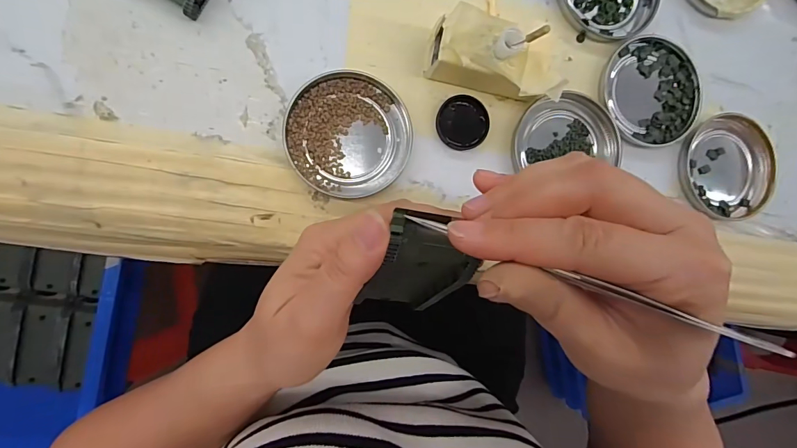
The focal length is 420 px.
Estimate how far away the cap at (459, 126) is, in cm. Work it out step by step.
Edges: (462, 94), (462, 151)
Physical span ≈ 3.8 cm
Span in pixels = 151 − 94 = 57 px
Depth = focal length × physical span ÷ span in pixels = 420 × 3.8 ÷ 57 = 28.0 cm
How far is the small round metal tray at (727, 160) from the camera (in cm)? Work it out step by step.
Edges: (727, 112), (727, 221)
Physical span ≈ 8.3 cm
Span in pixels = 221 − 112 = 109 px
Depth = focal length × physical span ÷ span in pixels = 420 × 8.3 ÷ 109 = 32.0 cm
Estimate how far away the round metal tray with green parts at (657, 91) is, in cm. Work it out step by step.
Edges: (650, 35), (650, 147)
Physical span ≈ 8.3 cm
Span in pixels = 147 − 35 = 112 px
Depth = focal length × physical span ÷ span in pixels = 420 × 8.3 ÷ 112 = 31.1 cm
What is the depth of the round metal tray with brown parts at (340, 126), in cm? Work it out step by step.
Edges: (282, 134), (412, 134)
Physical span ≈ 8.4 cm
Span in pixels = 412 − 282 = 130 px
Depth = focal length × physical span ÷ span in pixels = 420 × 8.4 ÷ 130 = 27.1 cm
